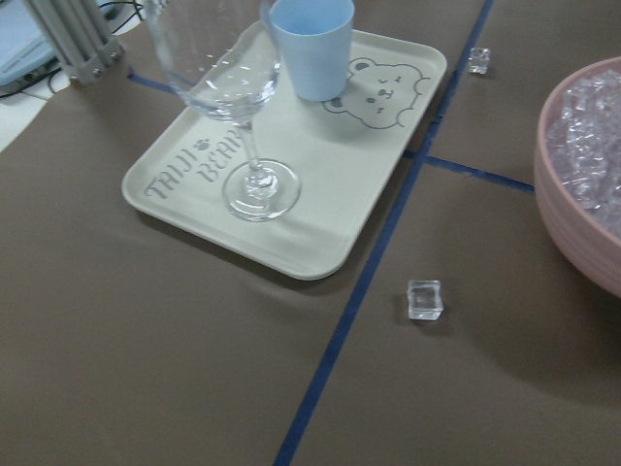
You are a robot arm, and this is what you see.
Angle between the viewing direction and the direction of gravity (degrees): 34
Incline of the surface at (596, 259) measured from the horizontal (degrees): 85
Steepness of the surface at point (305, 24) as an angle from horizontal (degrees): 65
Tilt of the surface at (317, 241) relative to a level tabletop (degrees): 1
